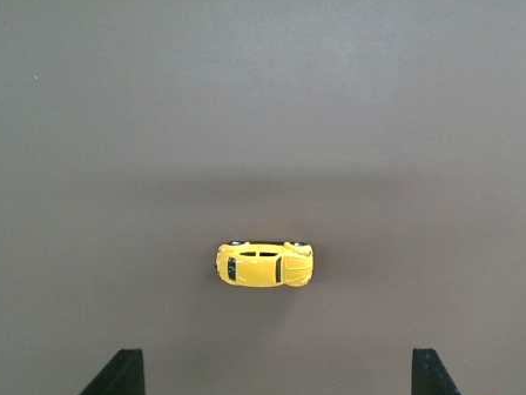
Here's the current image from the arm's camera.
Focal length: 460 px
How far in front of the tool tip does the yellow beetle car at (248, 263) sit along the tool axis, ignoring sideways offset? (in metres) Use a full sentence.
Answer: The yellow beetle car at (248, 263) lies ahead of the gripper tips, along the gripper axis, by 0.311 m.
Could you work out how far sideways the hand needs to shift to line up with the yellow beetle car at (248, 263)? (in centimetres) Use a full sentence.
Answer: Lining my fingers up with the yellow beetle car at (248, 263) takes a sideways move of 5.3 cm to the left.
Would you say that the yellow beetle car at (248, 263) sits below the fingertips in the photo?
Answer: No.
